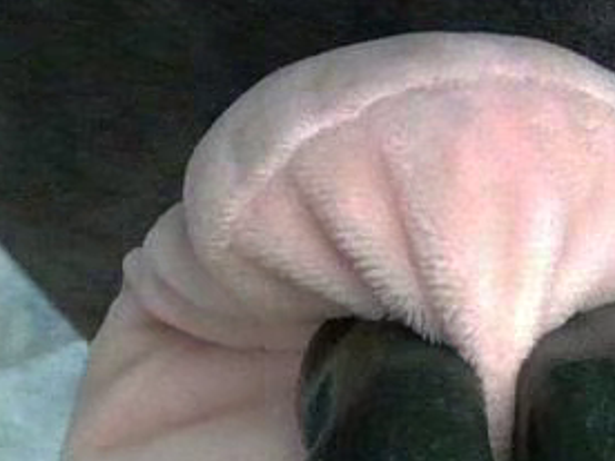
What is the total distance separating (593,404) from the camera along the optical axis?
0.219 feet

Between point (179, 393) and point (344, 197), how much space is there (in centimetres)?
4.8

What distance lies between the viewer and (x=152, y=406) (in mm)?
120

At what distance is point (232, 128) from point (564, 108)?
0.032 metres

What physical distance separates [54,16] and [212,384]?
6.3 cm

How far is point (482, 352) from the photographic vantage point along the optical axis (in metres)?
0.074

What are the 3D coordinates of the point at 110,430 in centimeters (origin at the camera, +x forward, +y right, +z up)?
(12.3, -2.6, -2.7)

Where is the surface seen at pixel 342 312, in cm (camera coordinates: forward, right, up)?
(8.7, 0.3, -0.8)

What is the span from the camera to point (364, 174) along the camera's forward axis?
0.082 metres

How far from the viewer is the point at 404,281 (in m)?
0.078

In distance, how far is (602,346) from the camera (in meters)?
0.075

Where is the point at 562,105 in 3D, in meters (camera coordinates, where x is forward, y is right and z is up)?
(0.086, 0.025, 0.012)

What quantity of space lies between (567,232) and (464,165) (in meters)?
0.011

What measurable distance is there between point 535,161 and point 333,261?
0.021 m

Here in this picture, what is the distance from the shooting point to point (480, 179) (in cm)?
8.0

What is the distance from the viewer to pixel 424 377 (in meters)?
0.070

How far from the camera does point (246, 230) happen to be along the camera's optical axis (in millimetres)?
85
